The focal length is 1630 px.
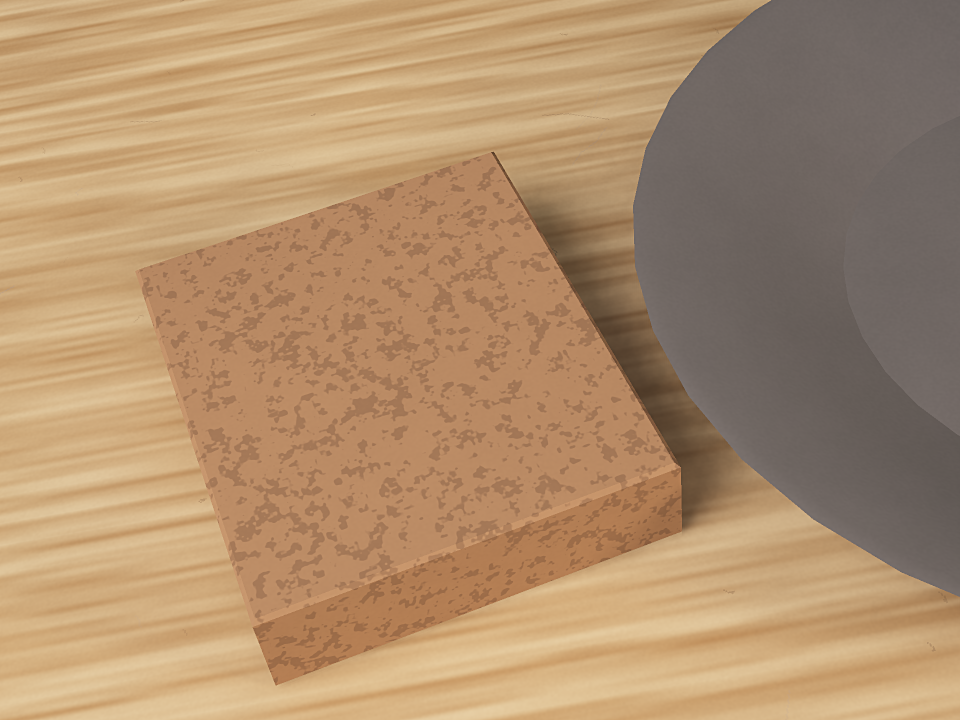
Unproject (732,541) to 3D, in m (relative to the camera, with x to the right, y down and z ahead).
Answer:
(0.045, 0.032, 0.287)

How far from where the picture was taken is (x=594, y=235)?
1.116 feet

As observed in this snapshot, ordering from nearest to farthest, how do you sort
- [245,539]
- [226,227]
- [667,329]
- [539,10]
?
[245,539] < [667,329] < [226,227] < [539,10]

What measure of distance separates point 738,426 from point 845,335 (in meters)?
0.04

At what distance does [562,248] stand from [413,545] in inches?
3.66

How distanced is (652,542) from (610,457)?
0.02 meters

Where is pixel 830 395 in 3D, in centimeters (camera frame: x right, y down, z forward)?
(6.3, 0.6, 29.2)

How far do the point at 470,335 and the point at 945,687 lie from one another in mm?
102

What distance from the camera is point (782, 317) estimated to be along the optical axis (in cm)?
30.6

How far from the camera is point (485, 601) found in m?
0.28

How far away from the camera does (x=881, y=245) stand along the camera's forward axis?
1.063ft

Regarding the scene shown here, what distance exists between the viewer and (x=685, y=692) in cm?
26.8

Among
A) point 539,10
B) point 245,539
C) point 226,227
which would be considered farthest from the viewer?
point 539,10

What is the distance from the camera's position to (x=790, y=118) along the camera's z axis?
0.34 m

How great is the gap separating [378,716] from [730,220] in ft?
0.39

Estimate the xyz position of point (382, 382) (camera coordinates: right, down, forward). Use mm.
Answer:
(-18, 4, 292)

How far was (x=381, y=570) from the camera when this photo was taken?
0.872 feet

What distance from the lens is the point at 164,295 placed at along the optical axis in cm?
31.3

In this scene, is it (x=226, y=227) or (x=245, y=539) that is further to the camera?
(x=226, y=227)

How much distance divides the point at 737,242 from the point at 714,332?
0.03 metres

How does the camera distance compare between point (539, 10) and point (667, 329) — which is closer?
point (667, 329)

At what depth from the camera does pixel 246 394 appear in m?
0.29

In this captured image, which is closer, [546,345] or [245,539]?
[245,539]
